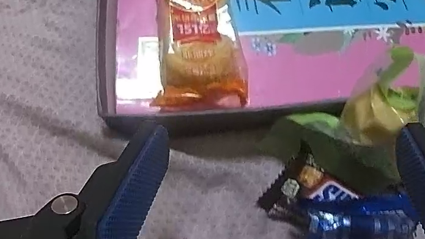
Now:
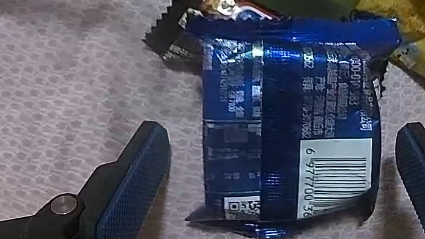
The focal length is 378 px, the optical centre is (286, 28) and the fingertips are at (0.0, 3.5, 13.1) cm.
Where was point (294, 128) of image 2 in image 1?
out of view
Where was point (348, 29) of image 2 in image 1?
[399, 202]
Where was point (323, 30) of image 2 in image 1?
[383, 202]
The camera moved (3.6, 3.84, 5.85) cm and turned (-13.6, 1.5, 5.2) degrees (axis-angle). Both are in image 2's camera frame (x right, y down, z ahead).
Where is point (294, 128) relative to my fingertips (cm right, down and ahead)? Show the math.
Same point in image 1: out of view, so can't triangulate
Depth by eye ~ 10.4 cm
Right of the camera = (x - centre x) * depth / focal length = (294 - 286) * 10.4 / 378 = 0.2 cm
Down from the camera = (y - centre y) * depth / focal length = (128 - 28) * 10.4 / 378 = 2.8 cm
Offset = (right, down, depth) - fingertips = (0.2, 2.8, 10.4) - (0.0, 3.5, 13.1) = (0.2, -0.7, -2.7) cm
Would the fingertips close on that exact spot? maybe
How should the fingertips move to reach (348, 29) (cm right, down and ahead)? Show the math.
Same point in image 1: (399, 202)
Lens distortion: too large to triangulate
Depth by eye ~ 12.2 cm
Right of the camera = (x - centre x) * depth / focal length = (348 - 286) * 12.2 / 378 = 2.0 cm
Down from the camera = (y - centre y) * depth / focal length = (29 - 28) * 12.2 / 378 = 0.0 cm
Offset = (right, down, depth) - fingertips = (2.0, 0.0, 12.2) - (0.0, 3.5, 13.1) = (2.0, -3.5, -0.9) cm
Would the fingertips close on that exact spot? no
